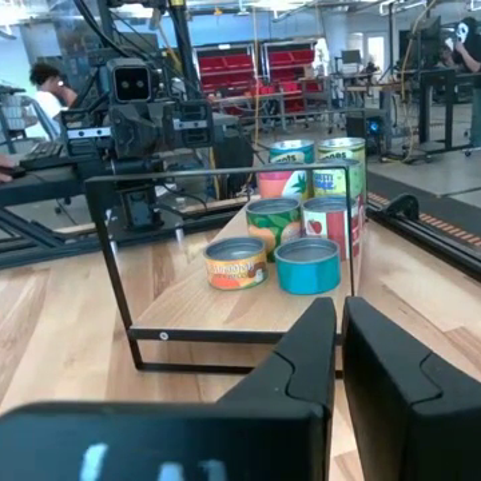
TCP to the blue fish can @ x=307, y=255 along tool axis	12 inches
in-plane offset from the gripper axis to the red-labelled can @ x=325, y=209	1 inch right, then 3 inches down
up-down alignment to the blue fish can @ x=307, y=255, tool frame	4 inches down
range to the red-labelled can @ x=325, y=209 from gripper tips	14 inches
